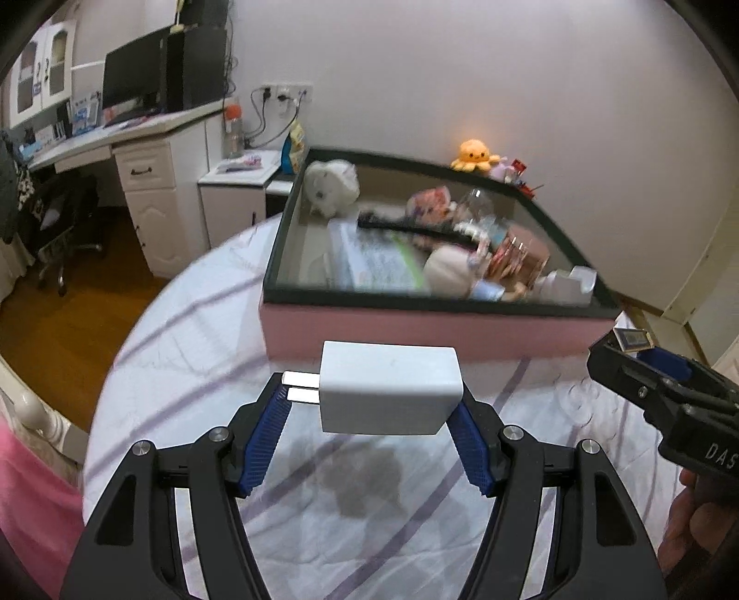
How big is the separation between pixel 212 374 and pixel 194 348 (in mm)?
24

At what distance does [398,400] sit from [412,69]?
4.310 feet

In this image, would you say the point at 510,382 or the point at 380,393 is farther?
the point at 510,382

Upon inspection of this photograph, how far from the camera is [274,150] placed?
3.854 ft

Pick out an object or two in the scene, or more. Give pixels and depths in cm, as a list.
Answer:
- quilted white bed [194,323]: 16.7 cm
- smooth white charger [390,388]: 8.9 cm

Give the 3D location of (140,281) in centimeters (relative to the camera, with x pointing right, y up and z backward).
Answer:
(-107.5, 10.5, -106.9)

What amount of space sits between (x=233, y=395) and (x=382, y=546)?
11.2cm

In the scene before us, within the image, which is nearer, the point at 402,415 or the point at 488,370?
the point at 402,415

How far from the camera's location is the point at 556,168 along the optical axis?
3.620ft

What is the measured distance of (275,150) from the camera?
45.54 inches

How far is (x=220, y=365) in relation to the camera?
152 mm

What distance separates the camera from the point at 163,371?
0.14 m

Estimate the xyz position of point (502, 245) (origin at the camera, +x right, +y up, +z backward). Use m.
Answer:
(0.120, 0.049, -0.219)

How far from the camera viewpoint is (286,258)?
0.18 metres

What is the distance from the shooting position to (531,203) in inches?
11.72

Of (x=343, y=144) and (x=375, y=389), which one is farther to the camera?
(x=343, y=144)

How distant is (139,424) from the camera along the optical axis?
0.11 metres

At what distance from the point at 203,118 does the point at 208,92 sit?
146 mm
